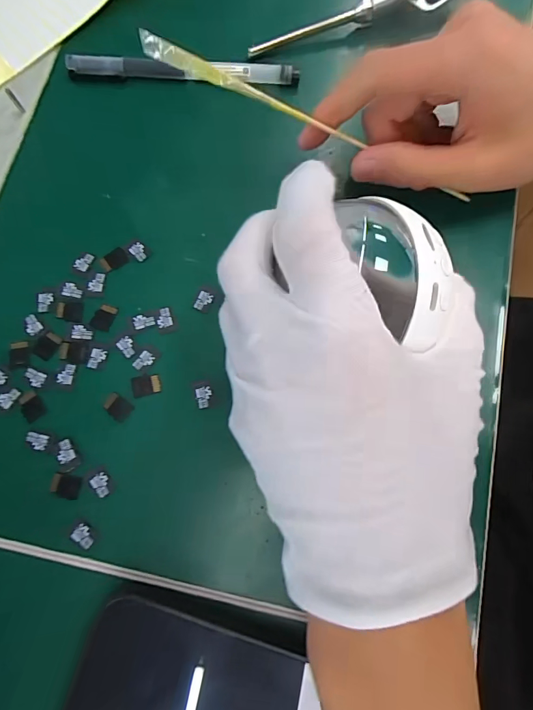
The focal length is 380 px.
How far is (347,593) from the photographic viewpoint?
0.124 m

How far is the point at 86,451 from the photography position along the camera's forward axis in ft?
0.637

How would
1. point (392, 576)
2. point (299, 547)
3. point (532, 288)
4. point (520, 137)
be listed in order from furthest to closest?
point (532, 288)
point (520, 137)
point (299, 547)
point (392, 576)

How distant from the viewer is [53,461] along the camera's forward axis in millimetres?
192

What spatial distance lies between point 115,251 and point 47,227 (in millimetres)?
44

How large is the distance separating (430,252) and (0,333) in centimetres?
21.8

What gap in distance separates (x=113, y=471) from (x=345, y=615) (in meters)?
0.127

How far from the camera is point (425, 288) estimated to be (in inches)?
5.25

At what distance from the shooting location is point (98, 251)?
0.219m

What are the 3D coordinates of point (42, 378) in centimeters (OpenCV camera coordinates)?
(-12.0, 1.2, 20.2)

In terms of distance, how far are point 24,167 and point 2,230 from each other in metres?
0.045

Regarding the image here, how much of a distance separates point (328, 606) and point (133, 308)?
16.8 cm

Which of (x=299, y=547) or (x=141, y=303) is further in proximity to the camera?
(x=141, y=303)

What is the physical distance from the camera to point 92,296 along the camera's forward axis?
8.36 inches

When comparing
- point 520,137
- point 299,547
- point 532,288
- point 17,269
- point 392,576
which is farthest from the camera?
point 532,288

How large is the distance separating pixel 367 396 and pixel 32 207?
0.742ft

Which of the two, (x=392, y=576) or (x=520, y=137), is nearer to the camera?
(x=392, y=576)

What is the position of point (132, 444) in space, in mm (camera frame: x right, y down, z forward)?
(-69, 46, 195)

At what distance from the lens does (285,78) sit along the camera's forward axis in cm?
24.1

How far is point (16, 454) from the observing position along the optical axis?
0.194 metres

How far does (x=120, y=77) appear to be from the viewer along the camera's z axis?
0.244m

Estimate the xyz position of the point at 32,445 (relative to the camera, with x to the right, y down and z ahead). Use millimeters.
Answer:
(-120, 46, 195)

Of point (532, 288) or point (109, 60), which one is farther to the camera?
point (532, 288)
